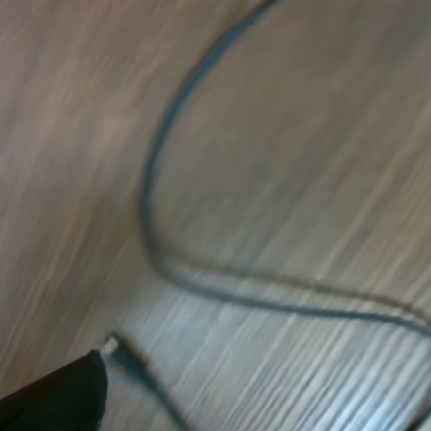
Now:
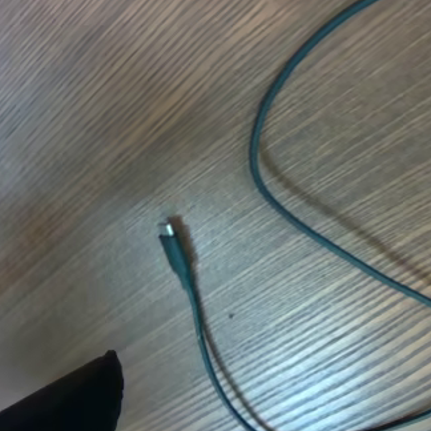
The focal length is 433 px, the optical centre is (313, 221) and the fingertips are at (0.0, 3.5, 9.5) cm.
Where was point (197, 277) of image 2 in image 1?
[157, 378]
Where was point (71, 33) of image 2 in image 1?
out of view
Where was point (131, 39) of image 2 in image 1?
[12, 182]
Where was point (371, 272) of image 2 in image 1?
[307, 310]
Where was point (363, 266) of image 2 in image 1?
[298, 308]
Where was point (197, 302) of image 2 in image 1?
[166, 402]
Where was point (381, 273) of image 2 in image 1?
[316, 308]
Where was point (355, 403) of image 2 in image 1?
out of view
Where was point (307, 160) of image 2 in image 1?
[205, 236]
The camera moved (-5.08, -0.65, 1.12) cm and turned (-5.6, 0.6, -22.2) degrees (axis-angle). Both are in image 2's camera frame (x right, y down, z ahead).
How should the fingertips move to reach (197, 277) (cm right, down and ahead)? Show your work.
Same point in image 1: (157, 378)
Lens distortion: small
With the camera's turn undone = (157, 378) rotated by (5.6, -0.6, 22.2) degrees = (117, 264)
Parallax in x = 117 - 197 = -80 px
Pixels from centre = 117 - 313 = -196 px
Depth = (focal length * move right - pixels from centre * move ahead) / parallax = (433 * (-5.08) - (-196) * 1.12) / (-80) = (-2199.64 - (-219.52)) / (-80) = -1980.12 / (-80) = 24.8 cm
Right of the camera = (x - centre x) * depth / focal length = (197 - 313) * 24.8 / 433 = -6.6 cm
Down from the camera = (y - centre y) * depth / focal length = (277 - 221) * 24.8 / 433 = 3.2 cm
Offset = (right, down, depth) - fingertips = (-6.6, 3.2, 24.8) - (0.0, 3.5, 9.5) = (-6.6, -0.3, 15.3) cm
Between the fingers? no
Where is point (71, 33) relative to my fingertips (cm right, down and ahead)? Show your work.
Same point in image 1: out of view, so can't triangulate
Depth ~ 20.5 cm
Right of the camera ~ -11.6 cm
Down from the camera ~ -9.0 cm
Offset = (right, down, depth) - fingertips = (-11.6, -9.0, 20.5) - (0.0, 3.5, 9.5) = (-11.6, -12.5, 11.0) cm
Between the fingers? no
